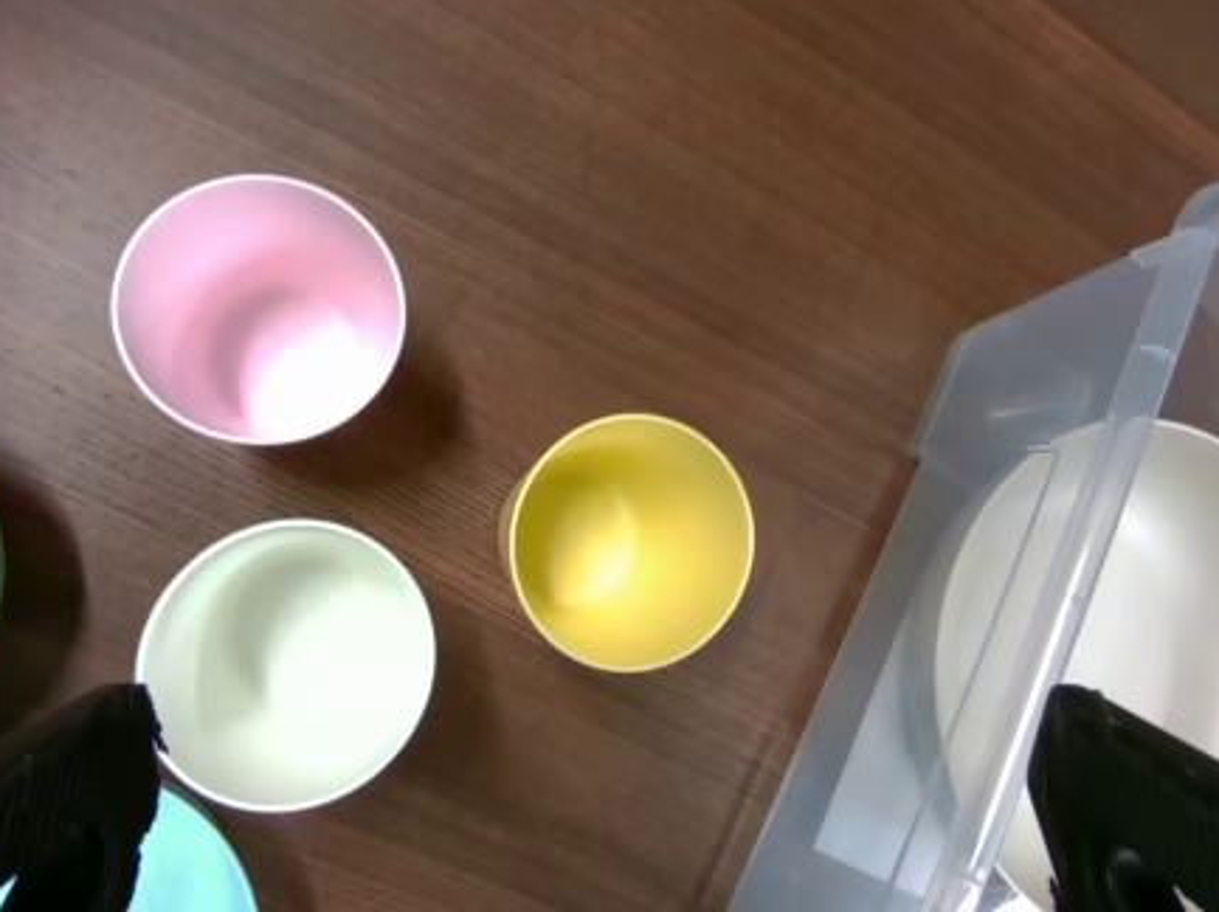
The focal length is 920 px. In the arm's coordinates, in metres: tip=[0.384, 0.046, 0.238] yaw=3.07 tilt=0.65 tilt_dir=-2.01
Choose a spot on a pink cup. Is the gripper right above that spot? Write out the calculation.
Pink cup: at (257, 294)
Going straight down, the gripper lands at: (416, 589)
Error right in the image ≈ -0.061 m
Error up in the image ≈ 0.105 m
Image right, in the arm's axes = (cos(yaw), sin(yaw)) = (cos(3.07), sin(3.07)) = (-0.997, 0.072)
Image up, in the arm's axes = (-sin(yaw), cos(yaw)) = (-0.072, -0.997)
Move = error right · image right + error up · image up = -0.061 · (-0.997, 0.072) + 0.105 · (-0.072, -0.997) = (0.053, -0.109) m
New position = tip + move = (0.384, 0.046) + (0.053, -0.109) = (0.437, -0.063) m
Length of the move = √(0.053² + (-0.109)²) = 0.121 m
Lined up (within 0.02 m)? 0.121 ≥ 0.02, so no
